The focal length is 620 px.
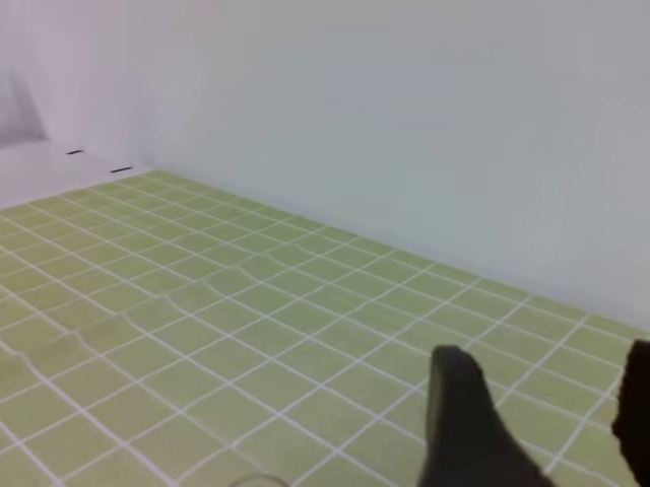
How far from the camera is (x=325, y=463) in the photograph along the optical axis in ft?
1.124

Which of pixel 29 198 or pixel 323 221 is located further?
pixel 29 198

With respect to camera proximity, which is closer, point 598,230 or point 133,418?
point 133,418

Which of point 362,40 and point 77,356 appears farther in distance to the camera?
point 362,40

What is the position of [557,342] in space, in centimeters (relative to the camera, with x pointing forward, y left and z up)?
(46.0, -17.9, -6.0)

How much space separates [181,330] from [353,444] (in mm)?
177

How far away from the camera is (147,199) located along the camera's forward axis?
748mm

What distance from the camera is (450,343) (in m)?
0.456

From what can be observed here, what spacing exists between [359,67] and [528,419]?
363 millimetres

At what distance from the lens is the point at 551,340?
46.3 cm

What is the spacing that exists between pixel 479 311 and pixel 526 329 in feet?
0.128

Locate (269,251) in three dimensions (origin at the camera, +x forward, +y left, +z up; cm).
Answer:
(61.0, 4.4, 1.0)

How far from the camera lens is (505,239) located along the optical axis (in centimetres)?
54.4

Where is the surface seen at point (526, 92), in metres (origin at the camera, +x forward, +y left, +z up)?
(0.492, -0.168, 0.133)

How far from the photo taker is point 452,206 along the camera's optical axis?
0.571 meters

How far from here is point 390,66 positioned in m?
0.568

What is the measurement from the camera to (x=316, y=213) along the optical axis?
27.14 inches

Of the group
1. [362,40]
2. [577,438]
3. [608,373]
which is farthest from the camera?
[362,40]

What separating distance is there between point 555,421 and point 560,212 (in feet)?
0.641

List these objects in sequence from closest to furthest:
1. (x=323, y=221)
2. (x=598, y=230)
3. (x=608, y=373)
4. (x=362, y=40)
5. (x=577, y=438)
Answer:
(x=577, y=438) < (x=608, y=373) < (x=598, y=230) < (x=362, y=40) < (x=323, y=221)

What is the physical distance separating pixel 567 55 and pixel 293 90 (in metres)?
0.288

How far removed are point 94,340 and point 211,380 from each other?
0.349ft

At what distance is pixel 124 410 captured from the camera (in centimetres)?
38.3
